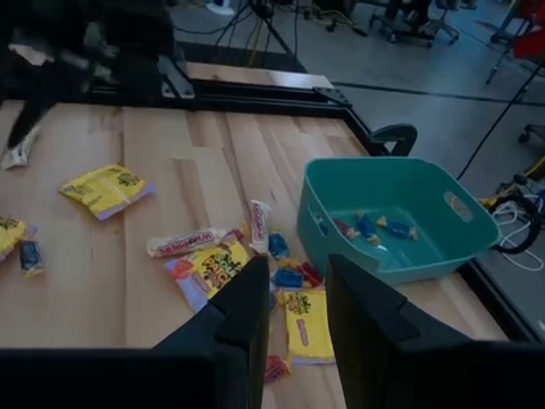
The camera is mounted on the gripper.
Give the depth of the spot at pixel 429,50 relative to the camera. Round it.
Around 4.41 metres.
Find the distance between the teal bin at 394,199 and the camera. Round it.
Around 0.51 metres.
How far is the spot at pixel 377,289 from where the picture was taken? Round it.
Around 0.08 metres.
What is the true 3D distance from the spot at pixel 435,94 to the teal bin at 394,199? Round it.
Around 3.30 metres.
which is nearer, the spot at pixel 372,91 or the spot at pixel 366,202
The spot at pixel 366,202.
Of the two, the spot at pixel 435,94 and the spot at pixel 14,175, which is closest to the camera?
The spot at pixel 14,175.
